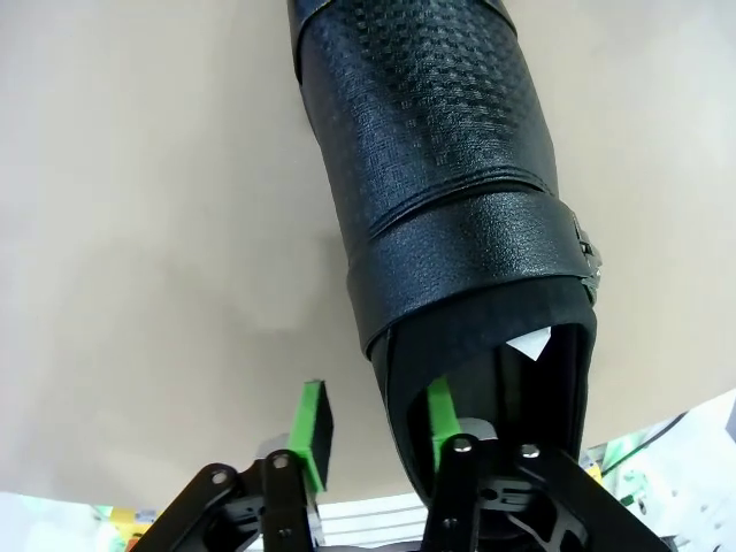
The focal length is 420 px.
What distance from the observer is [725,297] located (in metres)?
0.21

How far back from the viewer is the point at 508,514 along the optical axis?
3.69 inches

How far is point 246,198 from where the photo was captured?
0.17 m

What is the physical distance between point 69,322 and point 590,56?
0.973 ft

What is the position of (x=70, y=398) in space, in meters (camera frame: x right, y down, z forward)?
(-0.183, 0.071, 0.202)

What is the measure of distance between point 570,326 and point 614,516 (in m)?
0.05

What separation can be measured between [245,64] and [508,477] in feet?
0.57

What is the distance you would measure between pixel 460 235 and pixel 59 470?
0.32 meters

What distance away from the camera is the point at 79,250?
0.566ft

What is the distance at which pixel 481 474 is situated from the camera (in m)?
0.09

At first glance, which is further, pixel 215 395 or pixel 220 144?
pixel 215 395

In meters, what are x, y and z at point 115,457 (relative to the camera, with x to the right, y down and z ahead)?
(-0.165, 0.113, 0.218)

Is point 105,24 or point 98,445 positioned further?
point 98,445

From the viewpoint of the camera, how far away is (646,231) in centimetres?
18.8

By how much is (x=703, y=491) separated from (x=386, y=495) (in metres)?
0.36

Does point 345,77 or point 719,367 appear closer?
point 345,77

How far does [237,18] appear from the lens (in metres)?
0.14

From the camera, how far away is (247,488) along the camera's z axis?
0.317ft

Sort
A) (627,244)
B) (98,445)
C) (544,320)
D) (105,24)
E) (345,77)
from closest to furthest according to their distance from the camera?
1. (544,320)
2. (345,77)
3. (105,24)
4. (627,244)
5. (98,445)

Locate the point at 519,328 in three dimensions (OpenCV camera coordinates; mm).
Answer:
(34, 11, 92)

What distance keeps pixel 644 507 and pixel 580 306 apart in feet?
1.66

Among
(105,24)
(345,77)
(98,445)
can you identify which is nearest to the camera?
(345,77)

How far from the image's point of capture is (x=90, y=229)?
0.17 metres
